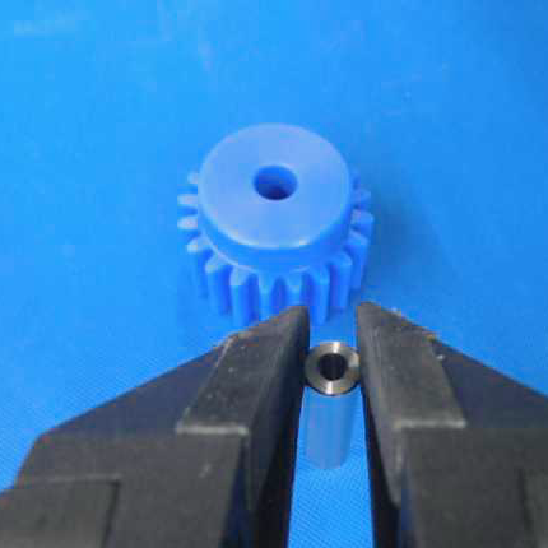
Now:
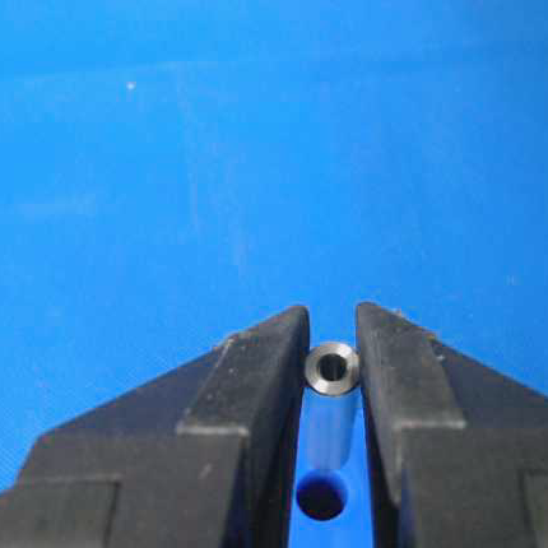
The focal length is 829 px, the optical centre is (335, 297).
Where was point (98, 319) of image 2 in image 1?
[84, 107]
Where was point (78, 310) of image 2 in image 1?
[66, 101]
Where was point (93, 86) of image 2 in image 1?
out of view
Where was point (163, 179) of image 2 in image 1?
[135, 2]
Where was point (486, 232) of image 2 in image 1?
[417, 33]
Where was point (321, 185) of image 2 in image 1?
[273, 3]
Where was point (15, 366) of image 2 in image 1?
[14, 143]
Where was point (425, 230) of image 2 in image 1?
[364, 33]
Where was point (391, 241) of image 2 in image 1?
[335, 42]
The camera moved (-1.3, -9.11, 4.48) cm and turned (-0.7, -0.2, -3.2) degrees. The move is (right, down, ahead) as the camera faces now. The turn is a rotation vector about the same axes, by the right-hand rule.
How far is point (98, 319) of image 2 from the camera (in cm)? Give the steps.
Match in image 1: (84, 107)
Lens distortion: small
Corrected for the turn = (84, 107) rotated by (0.7, 0.2, 3.2) degrees = (98, 83)
Disparity in y = 83 − 319 = -236 px
Pixels from centre = 83 − 297 = -214 px
Depth = (focal length × move down − pixels from centre × move ahead) / disparity = (829 × (-9.11) − (-214) × 4.48) / (-236) = (-7552.19 − (-958.72)) / (-236) = -6593.47 / (-236) = 27.9 cm
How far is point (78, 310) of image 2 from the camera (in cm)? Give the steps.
Match in image 1: (66, 101)
Lens distortion: small
Corrected for the turn = (66, 101) rotated by (0.7, 0.2, 3.2) degrees = (80, 76)
Disparity in y = 76 − 310 = -234 px
Pixels from centre = 76 − 297 = -221 px
Depth = (focal length × move down − pixels from centre × move ahead) / disparity = (829 × (-9.11) − (-221) × 4.48) / (-234) = (-7552.19 − (-990.08)) / (-234) = -6562.11 / (-234) = 28.0 cm
